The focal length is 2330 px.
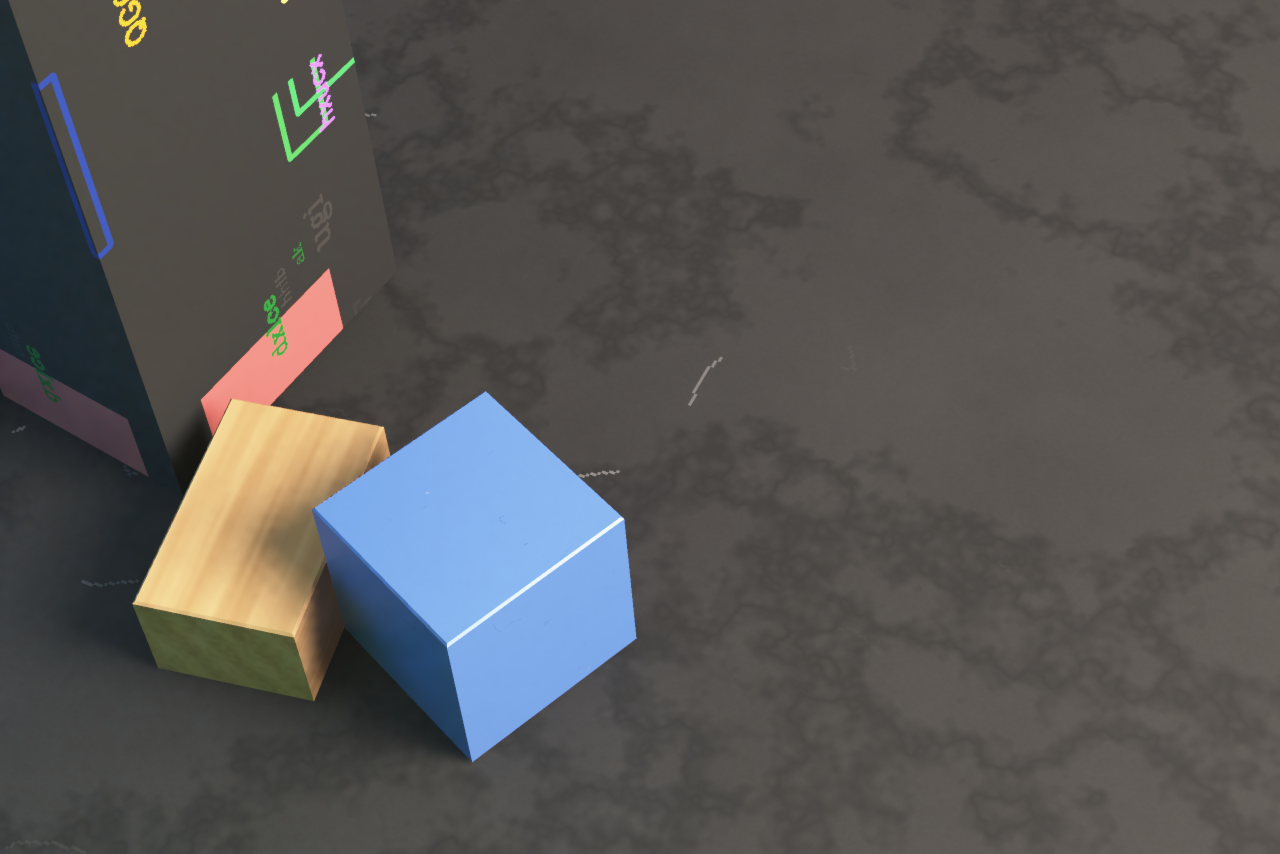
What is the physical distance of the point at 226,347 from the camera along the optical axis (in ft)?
1.580

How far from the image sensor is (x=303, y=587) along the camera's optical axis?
0.447m

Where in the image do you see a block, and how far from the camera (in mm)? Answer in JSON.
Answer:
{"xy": [255, 552], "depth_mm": 453}

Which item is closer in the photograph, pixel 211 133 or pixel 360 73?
pixel 211 133

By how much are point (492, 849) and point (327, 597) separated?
0.060m

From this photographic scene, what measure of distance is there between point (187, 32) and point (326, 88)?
5.0cm

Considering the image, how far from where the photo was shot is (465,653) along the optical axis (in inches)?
16.62

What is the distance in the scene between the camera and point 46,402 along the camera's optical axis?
19.66 inches

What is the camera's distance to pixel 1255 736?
0.443 m

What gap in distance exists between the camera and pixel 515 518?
433 mm

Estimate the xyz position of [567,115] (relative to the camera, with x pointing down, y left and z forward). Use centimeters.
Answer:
(-7.4, 1.7, 55.7)

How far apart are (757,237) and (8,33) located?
0.193 meters

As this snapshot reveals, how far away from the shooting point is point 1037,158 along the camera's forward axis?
21.24 inches

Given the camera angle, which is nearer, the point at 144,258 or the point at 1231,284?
the point at 144,258

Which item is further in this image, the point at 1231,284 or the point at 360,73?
the point at 360,73

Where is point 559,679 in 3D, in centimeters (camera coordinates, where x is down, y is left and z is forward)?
(4.9, 1.6, 45.2)

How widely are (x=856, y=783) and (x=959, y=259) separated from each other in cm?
13.5

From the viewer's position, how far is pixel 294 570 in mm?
450
